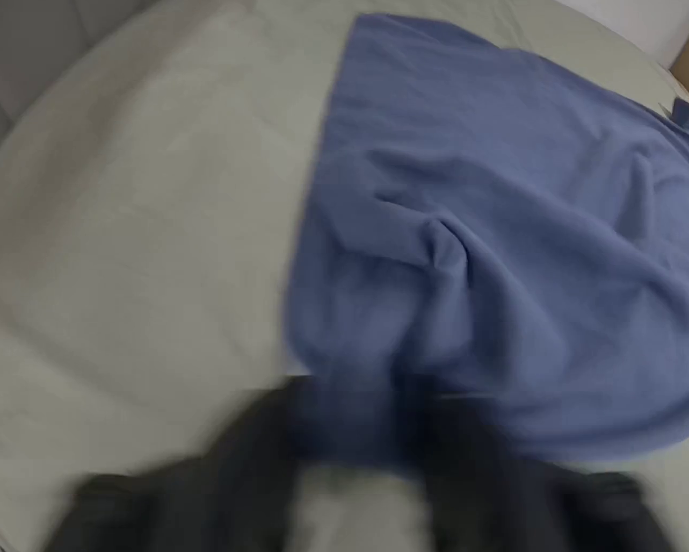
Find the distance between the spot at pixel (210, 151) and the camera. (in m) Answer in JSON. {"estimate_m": 0.150}
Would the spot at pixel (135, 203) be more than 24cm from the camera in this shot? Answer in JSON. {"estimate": false}
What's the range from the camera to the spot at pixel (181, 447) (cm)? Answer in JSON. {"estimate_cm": 9.5}
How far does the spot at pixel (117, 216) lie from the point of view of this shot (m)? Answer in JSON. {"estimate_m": 0.133}
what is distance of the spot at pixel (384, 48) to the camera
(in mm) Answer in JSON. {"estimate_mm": 203}
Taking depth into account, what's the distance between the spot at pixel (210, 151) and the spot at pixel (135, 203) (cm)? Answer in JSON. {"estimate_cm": 5.1}
